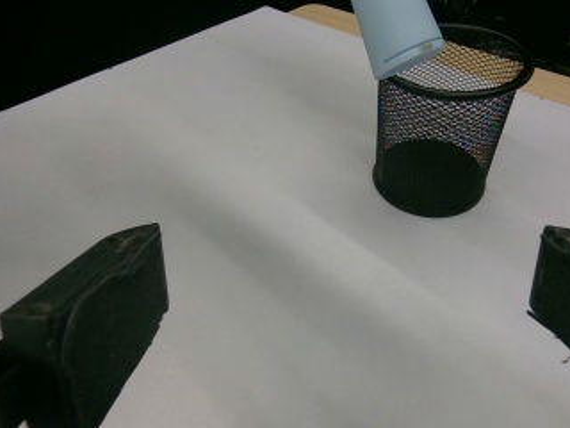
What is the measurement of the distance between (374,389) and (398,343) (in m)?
0.028

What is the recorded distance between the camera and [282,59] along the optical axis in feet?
1.445

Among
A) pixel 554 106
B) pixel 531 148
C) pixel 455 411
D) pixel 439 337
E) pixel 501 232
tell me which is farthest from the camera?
pixel 554 106

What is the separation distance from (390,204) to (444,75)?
0.095 meters

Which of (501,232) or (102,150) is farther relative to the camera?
(102,150)

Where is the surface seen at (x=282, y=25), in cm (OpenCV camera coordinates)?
(-0.2, -24.5, 50.4)

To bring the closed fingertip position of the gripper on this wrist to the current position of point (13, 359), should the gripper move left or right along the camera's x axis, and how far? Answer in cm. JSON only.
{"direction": "left", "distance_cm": 5.6}

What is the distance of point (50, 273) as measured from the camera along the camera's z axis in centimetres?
26.4

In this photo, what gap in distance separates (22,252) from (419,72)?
11.79 inches

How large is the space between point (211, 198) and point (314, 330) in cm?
13.3

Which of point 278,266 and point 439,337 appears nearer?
point 439,337

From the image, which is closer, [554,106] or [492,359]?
[492,359]

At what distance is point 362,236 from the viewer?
257 millimetres

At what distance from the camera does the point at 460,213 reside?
25.9 cm

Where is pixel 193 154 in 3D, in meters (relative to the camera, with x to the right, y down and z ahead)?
(-0.077, -0.051, 0.336)

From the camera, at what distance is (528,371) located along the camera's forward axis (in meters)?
0.186

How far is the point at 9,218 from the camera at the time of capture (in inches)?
12.02

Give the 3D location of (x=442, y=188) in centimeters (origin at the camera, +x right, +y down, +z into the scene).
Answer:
(10.2, -1.7, 24.3)

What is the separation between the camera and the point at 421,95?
0.649 ft

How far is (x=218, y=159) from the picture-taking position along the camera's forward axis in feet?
1.076

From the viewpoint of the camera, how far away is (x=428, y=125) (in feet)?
0.690

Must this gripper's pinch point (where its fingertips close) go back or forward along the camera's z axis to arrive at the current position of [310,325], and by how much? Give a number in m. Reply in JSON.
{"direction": "forward", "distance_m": 0.106}

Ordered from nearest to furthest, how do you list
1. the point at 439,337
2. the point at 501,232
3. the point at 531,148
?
the point at 439,337
the point at 501,232
the point at 531,148

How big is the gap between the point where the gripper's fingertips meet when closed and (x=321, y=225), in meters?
0.155

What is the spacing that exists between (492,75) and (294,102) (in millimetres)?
191

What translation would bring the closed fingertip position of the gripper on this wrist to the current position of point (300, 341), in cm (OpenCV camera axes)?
(-0.8, 6.3, 10.0)
